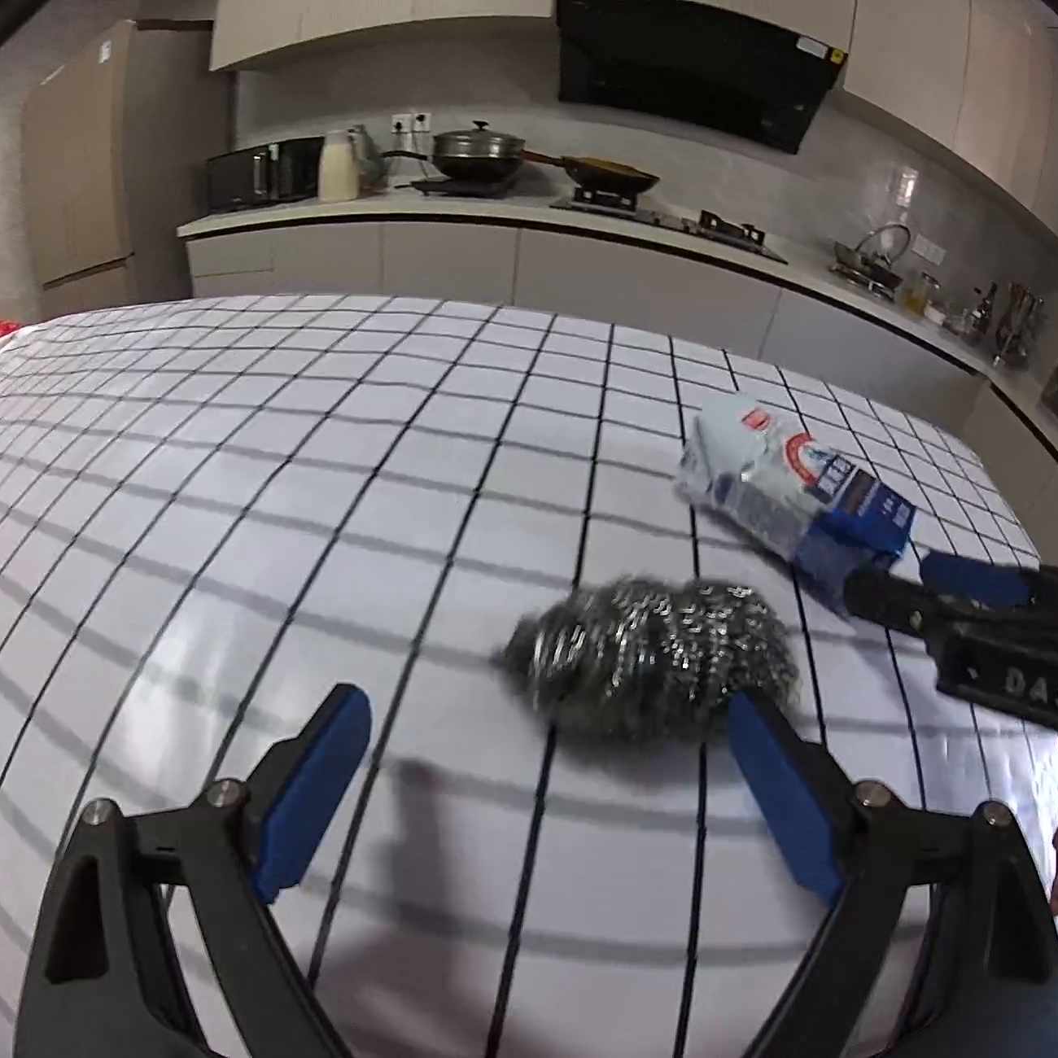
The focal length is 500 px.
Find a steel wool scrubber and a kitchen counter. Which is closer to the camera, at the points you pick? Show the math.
Steel wool scrubber: pixel (652, 655), depth ≈ 12.0 cm
Kitchen counter: pixel (478, 212), depth ≈ 116.4 cm
Depths: 12.0 < 116.4
Answer: steel wool scrubber
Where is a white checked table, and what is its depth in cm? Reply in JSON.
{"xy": [234, 504], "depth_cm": 18.4}
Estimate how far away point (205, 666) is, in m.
0.134
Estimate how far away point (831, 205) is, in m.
1.296
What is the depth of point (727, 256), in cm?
114.2
